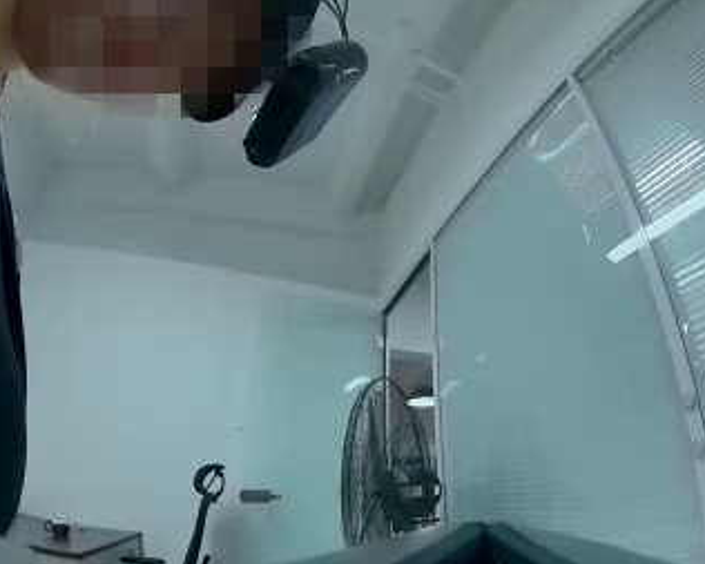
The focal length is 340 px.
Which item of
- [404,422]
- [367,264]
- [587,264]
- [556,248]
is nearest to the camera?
[587,264]

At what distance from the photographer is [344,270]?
105.90 inches

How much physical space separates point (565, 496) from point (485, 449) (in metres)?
0.39

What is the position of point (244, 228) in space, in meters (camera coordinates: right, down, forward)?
(-0.826, -0.413, 2.752)

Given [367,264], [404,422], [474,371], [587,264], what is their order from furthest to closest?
[367,264] → [474,371] → [404,422] → [587,264]

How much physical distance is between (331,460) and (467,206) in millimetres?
1603

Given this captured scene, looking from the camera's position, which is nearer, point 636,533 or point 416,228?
point 636,533

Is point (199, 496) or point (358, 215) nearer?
point (199, 496)

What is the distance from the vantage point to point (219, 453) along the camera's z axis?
184.8 centimetres

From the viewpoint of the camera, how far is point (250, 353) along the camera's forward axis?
220.8cm

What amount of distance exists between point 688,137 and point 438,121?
184.8 centimetres

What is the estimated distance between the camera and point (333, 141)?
2.64 m

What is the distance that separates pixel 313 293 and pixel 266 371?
0.65 meters

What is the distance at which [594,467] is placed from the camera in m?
0.56

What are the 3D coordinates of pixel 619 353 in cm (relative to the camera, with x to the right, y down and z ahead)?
(58.8, 13.9, 58.3)

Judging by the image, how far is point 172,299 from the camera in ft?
7.65

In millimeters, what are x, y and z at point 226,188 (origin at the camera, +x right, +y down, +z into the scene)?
(-1043, -771, 2943)

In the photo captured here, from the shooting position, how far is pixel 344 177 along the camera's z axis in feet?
8.83

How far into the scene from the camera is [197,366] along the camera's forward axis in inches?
83.40

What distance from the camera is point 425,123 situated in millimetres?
2391

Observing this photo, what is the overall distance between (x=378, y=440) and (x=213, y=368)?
147.5cm

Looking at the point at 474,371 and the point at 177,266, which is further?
the point at 177,266

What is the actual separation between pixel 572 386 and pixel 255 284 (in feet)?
7.15
